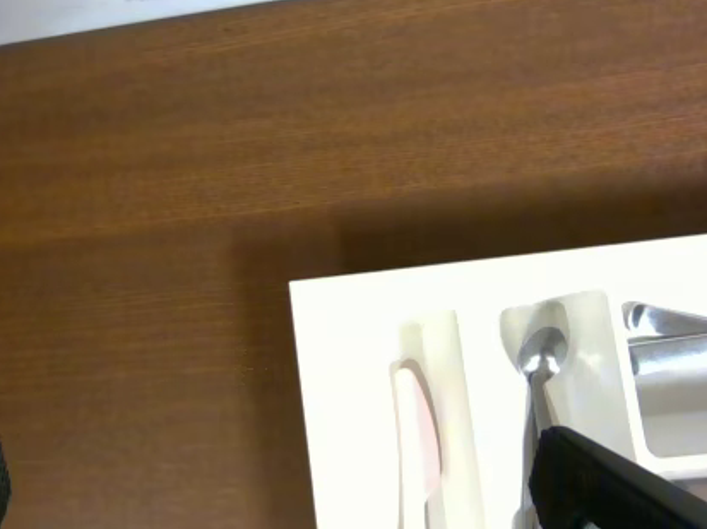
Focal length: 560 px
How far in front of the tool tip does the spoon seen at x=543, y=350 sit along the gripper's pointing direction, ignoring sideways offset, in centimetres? 21.5cm
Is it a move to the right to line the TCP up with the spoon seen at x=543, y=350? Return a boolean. true
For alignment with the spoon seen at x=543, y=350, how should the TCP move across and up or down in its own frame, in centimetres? right by 16.7cm, down by 12.8cm
